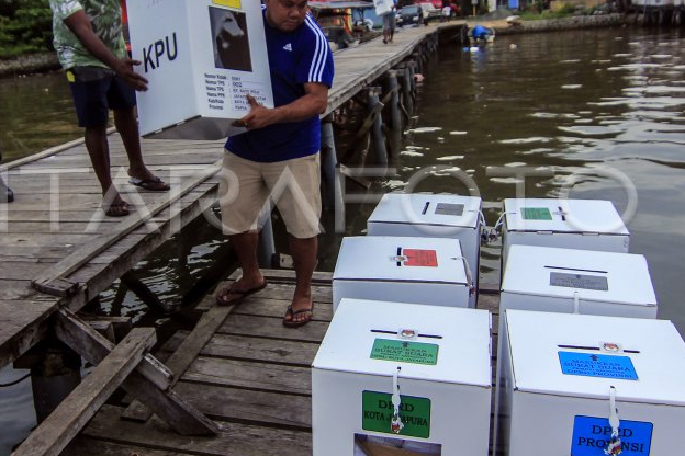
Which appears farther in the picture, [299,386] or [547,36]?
[547,36]

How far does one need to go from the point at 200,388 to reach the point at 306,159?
1244 millimetres

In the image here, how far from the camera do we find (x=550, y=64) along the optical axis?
24.2m

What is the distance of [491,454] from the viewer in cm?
286

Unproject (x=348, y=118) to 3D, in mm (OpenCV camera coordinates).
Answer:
(80, -2157, 14431)

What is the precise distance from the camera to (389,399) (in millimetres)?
2024

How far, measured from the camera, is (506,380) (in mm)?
2398

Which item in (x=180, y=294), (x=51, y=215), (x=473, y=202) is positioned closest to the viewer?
(x=473, y=202)

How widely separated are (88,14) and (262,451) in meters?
2.65

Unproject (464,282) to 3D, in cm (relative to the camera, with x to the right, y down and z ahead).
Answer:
(45, 20, 285)

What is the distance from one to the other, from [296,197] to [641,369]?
1.99 meters

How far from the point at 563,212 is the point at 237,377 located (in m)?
1.72

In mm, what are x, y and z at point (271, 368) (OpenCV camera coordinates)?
(-358, 692, 3602)

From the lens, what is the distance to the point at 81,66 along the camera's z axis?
415cm

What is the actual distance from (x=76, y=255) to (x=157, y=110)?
3.04ft

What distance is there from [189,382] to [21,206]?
229 cm

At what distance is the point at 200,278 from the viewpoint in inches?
276

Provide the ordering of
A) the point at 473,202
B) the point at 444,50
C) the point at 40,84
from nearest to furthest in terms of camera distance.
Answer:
the point at 473,202, the point at 40,84, the point at 444,50

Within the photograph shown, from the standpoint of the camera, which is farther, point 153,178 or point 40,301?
point 153,178

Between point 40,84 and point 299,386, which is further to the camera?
point 40,84

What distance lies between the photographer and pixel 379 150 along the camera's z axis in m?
11.8

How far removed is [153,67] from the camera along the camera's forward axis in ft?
11.2

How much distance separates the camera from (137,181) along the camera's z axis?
521 centimetres
